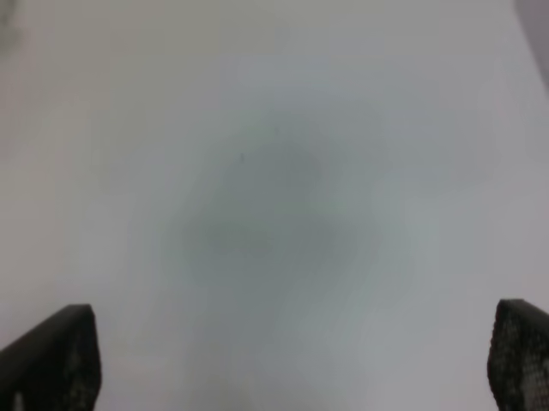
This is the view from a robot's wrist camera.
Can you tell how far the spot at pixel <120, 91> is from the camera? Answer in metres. The depth is 0.466 metres.
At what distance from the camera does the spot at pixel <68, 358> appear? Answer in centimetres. It's about 10.5 centimetres away.
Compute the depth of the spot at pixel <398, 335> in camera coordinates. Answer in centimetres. The camera is 34.4 centimetres from the spot at pixel <398, 335>.
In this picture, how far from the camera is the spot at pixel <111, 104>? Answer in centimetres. Estimated at 45.6 centimetres.
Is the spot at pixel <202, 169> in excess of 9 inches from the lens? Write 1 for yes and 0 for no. 1
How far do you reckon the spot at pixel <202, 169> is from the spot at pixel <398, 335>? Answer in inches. Roughly 7.7 inches.
